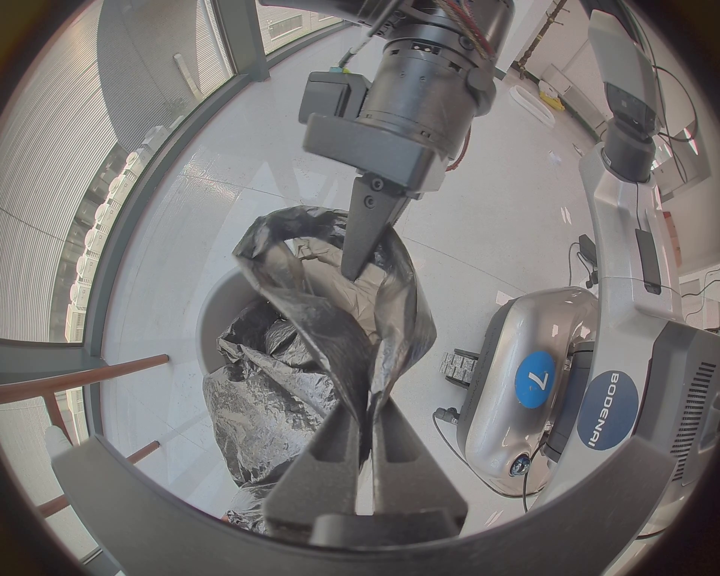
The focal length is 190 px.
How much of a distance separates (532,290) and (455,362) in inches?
16.35

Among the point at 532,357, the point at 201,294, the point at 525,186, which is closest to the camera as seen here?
the point at 532,357

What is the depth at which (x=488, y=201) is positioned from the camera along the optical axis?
0.555m

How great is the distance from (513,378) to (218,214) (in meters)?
0.781

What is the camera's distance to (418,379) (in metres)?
0.464

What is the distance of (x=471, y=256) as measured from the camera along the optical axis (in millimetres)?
524

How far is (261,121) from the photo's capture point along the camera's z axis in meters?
0.523

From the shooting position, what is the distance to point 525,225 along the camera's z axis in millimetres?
561

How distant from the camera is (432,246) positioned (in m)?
0.515

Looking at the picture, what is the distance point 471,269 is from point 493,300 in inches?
4.64

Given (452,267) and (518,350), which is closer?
(518,350)

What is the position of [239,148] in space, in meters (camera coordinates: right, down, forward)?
(-0.405, -0.471, 0.499)

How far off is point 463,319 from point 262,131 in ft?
2.921

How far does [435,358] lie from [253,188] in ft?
2.284

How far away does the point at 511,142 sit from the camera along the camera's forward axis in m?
0.627

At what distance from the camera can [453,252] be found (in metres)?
0.519

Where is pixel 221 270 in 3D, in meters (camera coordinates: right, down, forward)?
(-0.368, -0.049, 0.447)

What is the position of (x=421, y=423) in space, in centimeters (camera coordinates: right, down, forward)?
(16.4, 36.2, 44.7)

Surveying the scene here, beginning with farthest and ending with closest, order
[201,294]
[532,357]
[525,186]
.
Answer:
[525,186], [201,294], [532,357]

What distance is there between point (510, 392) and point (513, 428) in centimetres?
7.0

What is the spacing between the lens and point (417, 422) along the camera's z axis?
447 millimetres

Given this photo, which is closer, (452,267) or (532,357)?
(532,357)
